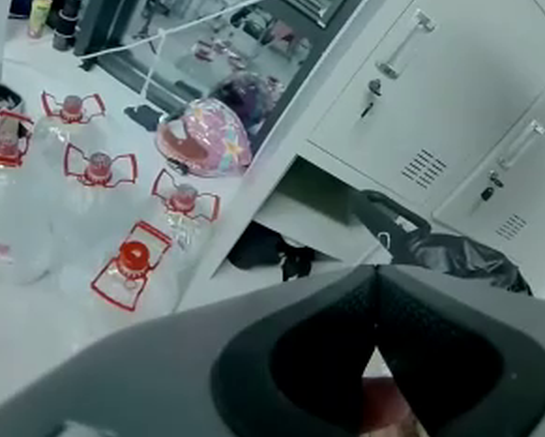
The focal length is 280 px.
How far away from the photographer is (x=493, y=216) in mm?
464

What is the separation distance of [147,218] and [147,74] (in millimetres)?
794

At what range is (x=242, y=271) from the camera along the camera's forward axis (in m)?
0.77

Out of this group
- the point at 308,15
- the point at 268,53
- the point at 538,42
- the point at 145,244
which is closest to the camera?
the point at 538,42

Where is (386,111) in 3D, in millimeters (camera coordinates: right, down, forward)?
(166, -157, 375)

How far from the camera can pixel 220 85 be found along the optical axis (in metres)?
1.36

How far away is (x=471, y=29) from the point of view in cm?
26.3

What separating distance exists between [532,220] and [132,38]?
5.805 feet

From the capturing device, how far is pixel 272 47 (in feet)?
9.95

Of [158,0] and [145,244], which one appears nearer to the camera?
[145,244]

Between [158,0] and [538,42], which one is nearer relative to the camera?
[538,42]

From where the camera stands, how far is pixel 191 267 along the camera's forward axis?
812mm

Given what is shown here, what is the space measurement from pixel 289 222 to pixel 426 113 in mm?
394

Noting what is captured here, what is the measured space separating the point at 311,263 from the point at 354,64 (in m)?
0.58

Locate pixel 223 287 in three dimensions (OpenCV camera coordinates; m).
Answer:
(-0.123, 0.172, 0.755)

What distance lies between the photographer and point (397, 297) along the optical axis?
0.09 m

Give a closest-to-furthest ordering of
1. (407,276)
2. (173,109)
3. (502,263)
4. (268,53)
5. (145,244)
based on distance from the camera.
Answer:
(407,276)
(502,263)
(145,244)
(173,109)
(268,53)

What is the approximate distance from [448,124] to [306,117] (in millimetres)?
230

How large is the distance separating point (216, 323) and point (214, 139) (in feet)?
3.06

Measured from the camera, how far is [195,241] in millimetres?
841

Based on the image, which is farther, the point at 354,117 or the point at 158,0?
the point at 158,0

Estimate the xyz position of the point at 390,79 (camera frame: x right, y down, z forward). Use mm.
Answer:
(161, -195, 342)

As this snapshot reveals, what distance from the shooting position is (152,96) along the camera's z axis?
116.4 cm
